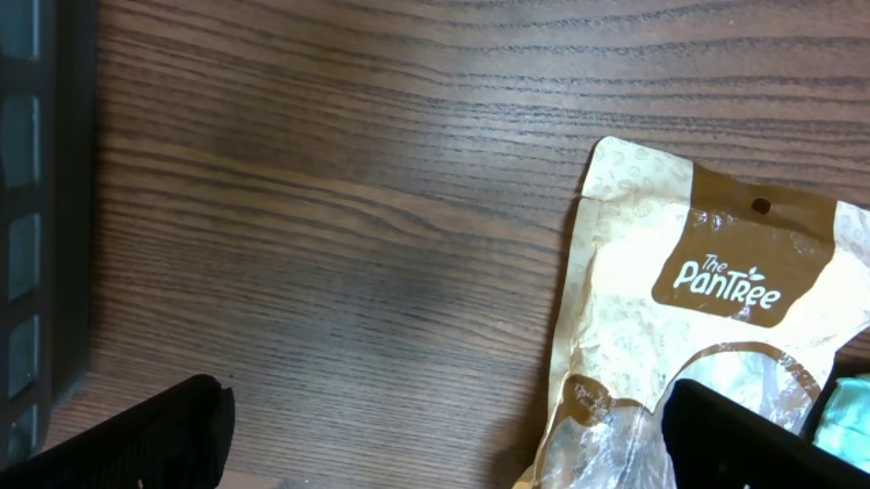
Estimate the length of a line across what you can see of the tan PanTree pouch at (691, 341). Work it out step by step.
True size ≈ 13.4 cm
Endpoints: (560, 312), (828, 372)
Apparent size = √((828 - 560)² + (372 - 312)²) = 275 px
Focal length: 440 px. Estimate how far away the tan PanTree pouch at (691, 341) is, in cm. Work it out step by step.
Depth = focal length · true size / apparent size = 440 · 13.4 / 275 = 21.4 cm
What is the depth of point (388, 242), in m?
0.197
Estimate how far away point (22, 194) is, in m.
0.135
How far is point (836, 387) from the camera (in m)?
0.224
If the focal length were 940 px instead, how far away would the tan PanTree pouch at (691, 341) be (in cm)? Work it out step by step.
Depth = focal length · true size / apparent size = 940 · 13.4 / 275 = 45.8 cm
